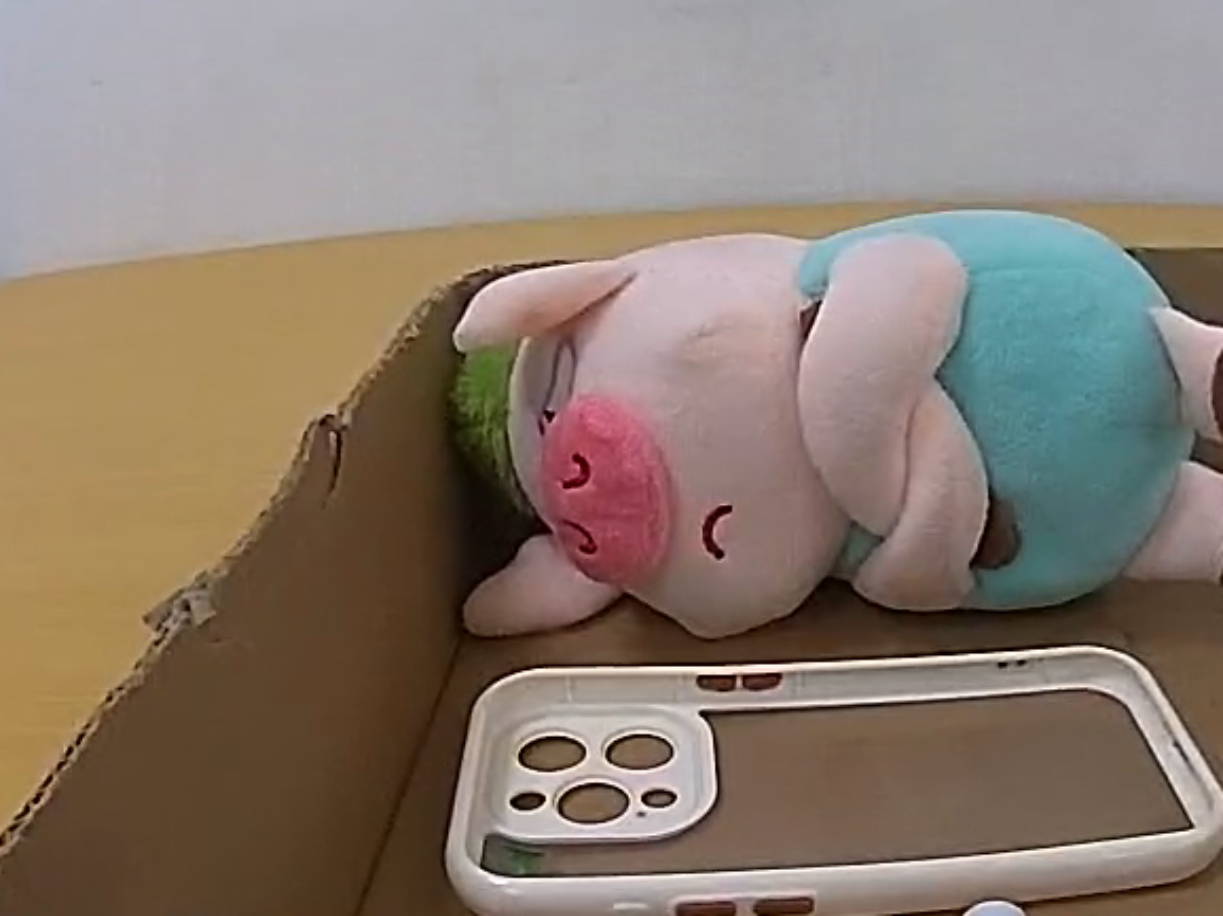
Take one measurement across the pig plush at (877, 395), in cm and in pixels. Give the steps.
True size: about 8.6 cm
Edge pixels: (861, 228), (898, 607)
Apparent size = sqrt((898 - 861)^2 + (607 - 228)^2) = 381 px
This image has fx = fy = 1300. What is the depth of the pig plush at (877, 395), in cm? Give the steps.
Distance = focal length * true size / apparent size = 1300 * 8.6 / 381 = 29.3 cm
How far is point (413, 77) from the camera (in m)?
0.79
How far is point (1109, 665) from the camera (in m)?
0.28
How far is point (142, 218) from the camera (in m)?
0.82
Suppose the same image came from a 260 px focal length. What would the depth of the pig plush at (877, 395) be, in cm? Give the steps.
Distance = focal length * true size / apparent size = 260 * 8.6 / 381 = 5.9 cm
